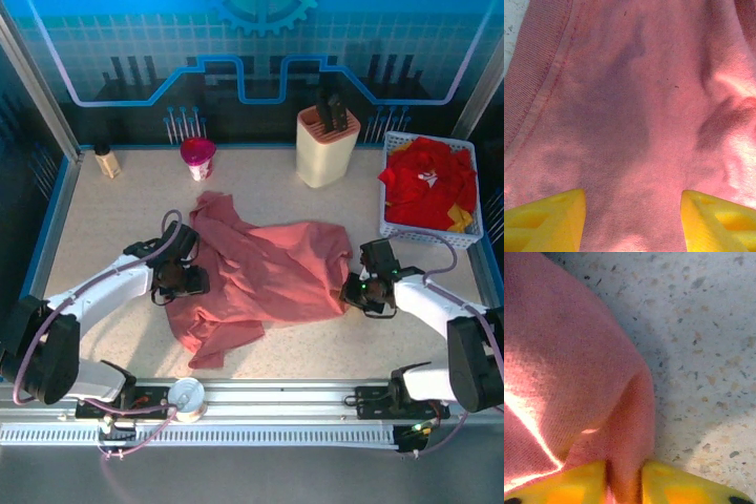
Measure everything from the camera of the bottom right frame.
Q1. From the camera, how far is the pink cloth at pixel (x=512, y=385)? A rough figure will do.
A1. ~71 millimeters

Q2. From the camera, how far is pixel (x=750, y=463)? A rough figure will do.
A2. ~84 millimeters

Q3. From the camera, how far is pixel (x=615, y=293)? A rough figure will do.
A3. ~86 millimeters

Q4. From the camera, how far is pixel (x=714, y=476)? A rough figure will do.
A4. ~89 millimeters

